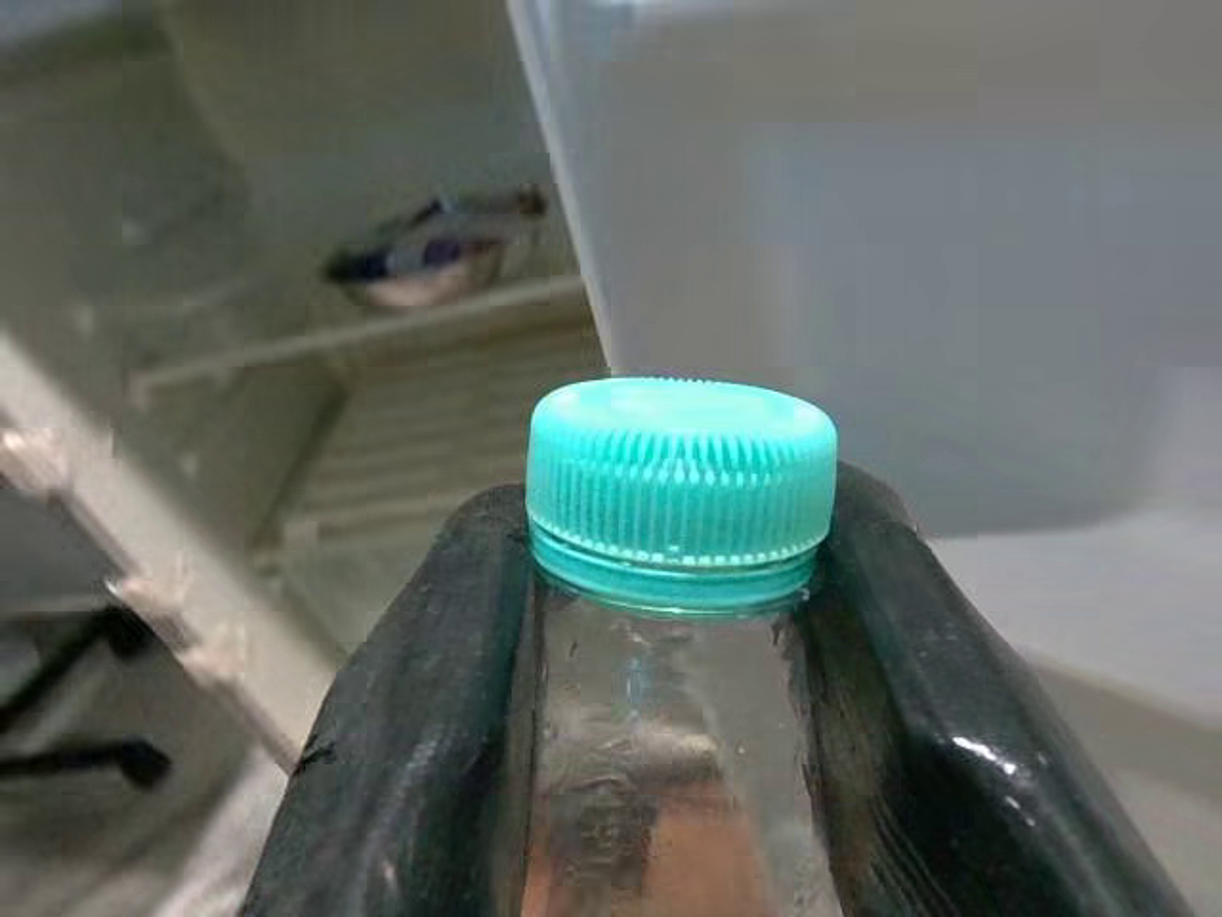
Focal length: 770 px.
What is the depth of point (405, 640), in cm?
6.3
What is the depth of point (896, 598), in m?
0.065
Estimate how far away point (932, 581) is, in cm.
6.7
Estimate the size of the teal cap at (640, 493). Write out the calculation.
Physical size ≈ 2.9 cm
Endpoints: (526, 488), (833, 504)
Apparent size = sqrt((833 - 526)^2 + (504 - 488)^2) = 307 px
